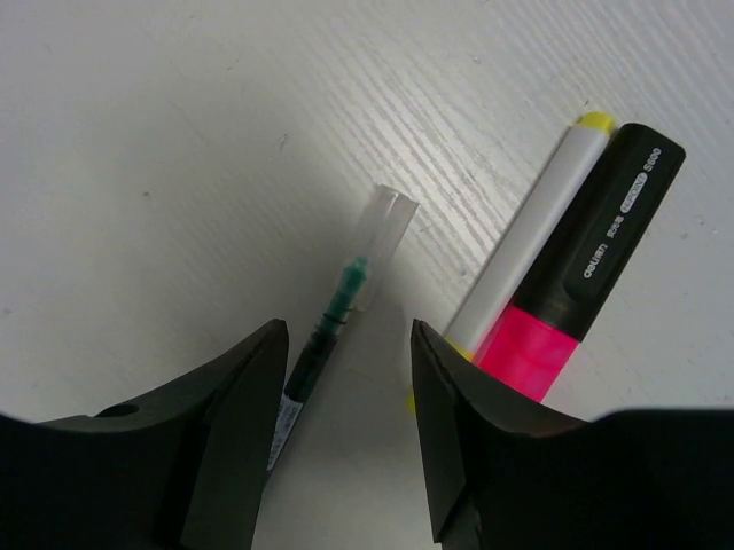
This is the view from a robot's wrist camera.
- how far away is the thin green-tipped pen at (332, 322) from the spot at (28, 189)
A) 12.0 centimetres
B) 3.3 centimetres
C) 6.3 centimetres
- A)
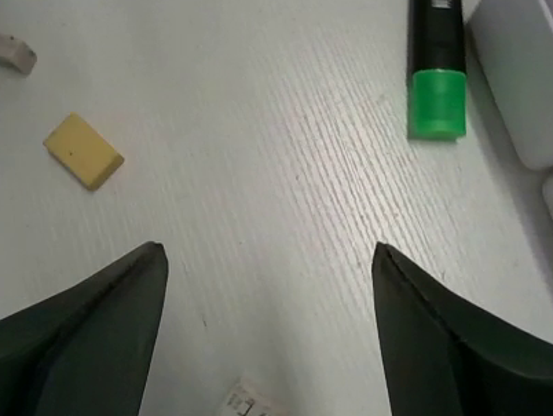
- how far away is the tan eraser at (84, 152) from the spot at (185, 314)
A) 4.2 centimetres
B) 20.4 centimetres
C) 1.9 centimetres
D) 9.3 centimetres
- D)
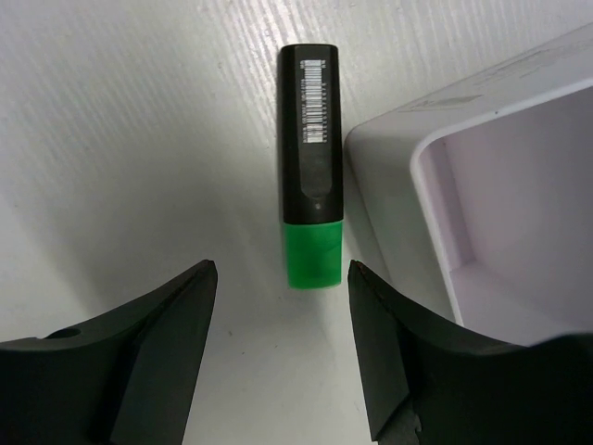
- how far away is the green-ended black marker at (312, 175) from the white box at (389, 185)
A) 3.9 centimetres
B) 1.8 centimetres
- A)
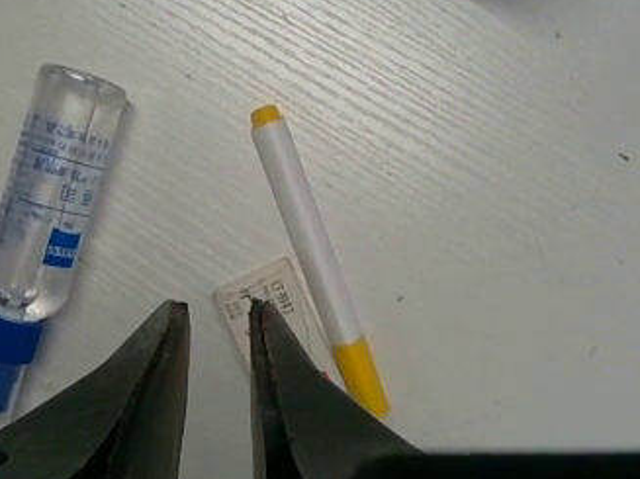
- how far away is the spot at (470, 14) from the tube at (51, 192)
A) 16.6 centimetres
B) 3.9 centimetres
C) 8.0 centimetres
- A)
